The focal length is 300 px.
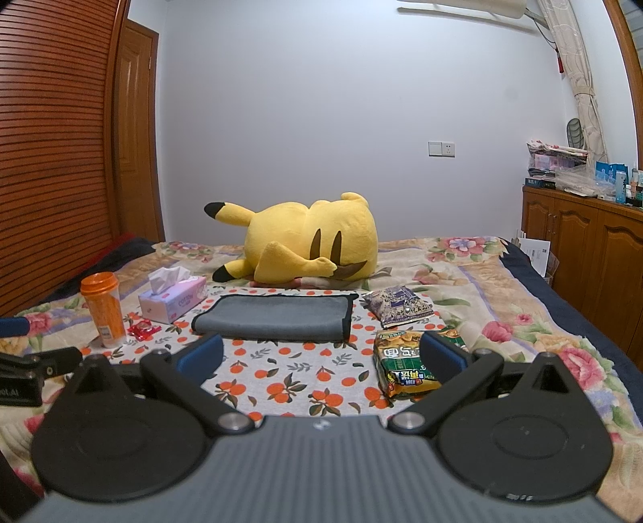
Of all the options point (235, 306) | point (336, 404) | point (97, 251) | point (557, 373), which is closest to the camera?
point (557, 373)

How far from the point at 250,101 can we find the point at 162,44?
3.385ft

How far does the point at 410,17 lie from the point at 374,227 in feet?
5.522

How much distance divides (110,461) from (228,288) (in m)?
0.758

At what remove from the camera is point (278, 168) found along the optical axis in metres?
1.824

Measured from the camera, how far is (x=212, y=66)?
5.404ft

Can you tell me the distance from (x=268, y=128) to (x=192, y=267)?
1.171 metres

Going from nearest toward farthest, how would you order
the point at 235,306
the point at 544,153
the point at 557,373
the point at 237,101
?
the point at 557,373 → the point at 235,306 → the point at 544,153 → the point at 237,101

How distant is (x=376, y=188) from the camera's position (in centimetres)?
178.1

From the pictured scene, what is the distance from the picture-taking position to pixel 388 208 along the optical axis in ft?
5.926

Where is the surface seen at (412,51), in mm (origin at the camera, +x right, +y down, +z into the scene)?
(567, -1343, 1475)

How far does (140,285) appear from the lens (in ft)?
2.556

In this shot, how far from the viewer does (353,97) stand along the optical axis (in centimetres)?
162.8

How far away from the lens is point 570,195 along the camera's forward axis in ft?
3.540

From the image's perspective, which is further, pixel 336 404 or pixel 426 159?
pixel 426 159

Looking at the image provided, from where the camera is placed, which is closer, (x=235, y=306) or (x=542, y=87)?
(x=235, y=306)

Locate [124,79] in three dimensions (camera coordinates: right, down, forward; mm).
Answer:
(-1333, -1238, 1378)

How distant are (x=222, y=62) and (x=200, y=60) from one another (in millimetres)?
188

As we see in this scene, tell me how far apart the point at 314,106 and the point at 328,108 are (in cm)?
8.9

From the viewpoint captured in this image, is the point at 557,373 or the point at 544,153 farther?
the point at 544,153

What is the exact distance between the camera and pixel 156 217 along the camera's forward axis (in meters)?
1.931

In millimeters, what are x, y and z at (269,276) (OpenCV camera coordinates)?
(-141, 34, 780)

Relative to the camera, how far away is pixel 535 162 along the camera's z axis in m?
1.461
